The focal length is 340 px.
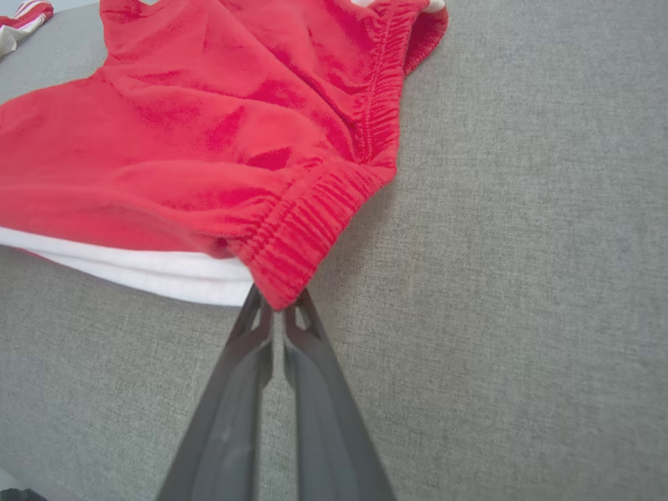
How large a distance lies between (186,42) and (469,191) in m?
0.198

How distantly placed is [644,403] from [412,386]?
6.9 centimetres

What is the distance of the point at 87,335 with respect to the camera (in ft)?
0.487

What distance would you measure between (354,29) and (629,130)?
13.1 cm

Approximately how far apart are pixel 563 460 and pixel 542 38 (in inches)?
7.62

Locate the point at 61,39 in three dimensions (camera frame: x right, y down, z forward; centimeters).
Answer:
(-27.6, -21.7, 30.3)

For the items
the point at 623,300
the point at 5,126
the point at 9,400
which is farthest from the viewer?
the point at 5,126

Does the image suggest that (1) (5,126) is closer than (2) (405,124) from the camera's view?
No

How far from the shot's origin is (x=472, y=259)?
0.444 ft

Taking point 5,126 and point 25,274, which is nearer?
point 25,274

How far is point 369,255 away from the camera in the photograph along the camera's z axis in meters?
0.141

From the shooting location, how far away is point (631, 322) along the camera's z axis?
0.121m

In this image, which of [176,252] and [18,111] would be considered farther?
[18,111]

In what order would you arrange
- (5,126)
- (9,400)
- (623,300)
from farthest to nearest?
(5,126)
(9,400)
(623,300)

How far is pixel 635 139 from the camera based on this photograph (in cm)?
14.8

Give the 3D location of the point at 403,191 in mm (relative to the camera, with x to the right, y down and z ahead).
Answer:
(29, -25, 151)

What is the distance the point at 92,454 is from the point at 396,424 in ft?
0.429

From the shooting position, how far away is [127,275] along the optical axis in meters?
0.147

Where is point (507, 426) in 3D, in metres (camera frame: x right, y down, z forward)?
(0.054, 0.056, 0.114)

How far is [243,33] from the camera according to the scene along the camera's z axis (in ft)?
0.594

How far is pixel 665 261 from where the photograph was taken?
127mm

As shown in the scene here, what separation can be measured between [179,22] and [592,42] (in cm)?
24.4

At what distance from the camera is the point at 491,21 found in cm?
19.9
